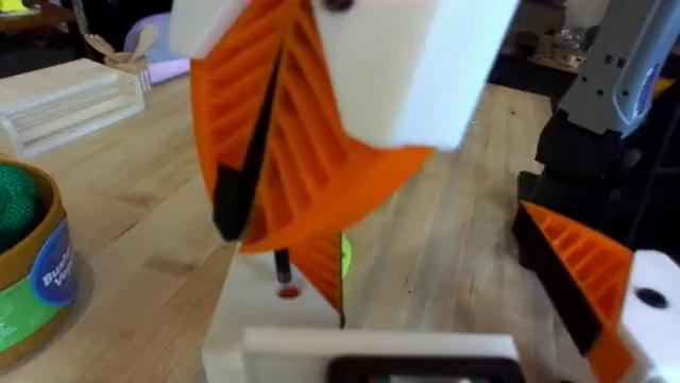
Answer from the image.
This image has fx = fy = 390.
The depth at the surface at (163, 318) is 320 millimetres.
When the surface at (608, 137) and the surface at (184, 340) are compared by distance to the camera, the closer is the surface at (184, 340).
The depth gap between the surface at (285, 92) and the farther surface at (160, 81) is 579 millimetres.
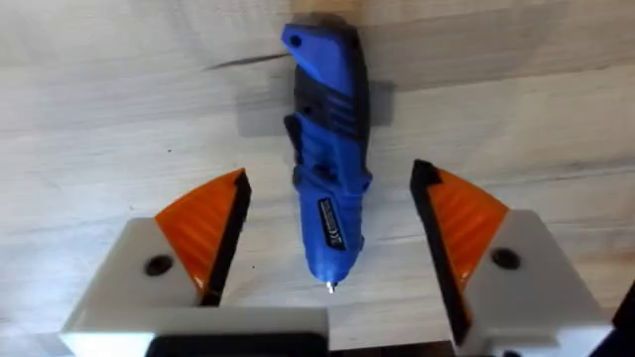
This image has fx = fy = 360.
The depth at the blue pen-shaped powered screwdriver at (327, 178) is 243 millimetres.
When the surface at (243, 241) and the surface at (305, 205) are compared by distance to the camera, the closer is the surface at (305, 205).
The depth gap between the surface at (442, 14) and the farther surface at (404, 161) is 51 millimetres.
